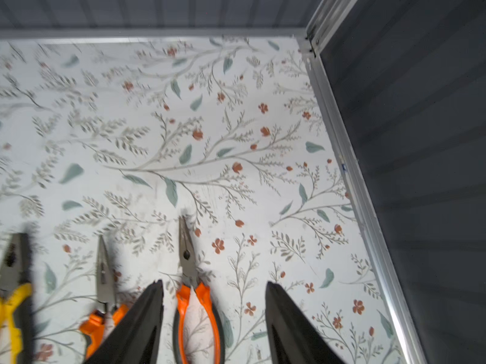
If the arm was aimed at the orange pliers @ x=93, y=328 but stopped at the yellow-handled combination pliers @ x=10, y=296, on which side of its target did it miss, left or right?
left
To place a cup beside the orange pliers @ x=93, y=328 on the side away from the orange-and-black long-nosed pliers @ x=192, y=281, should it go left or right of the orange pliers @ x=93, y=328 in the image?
left
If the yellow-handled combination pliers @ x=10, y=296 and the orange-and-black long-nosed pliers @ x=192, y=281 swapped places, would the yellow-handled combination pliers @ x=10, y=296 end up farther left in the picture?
no
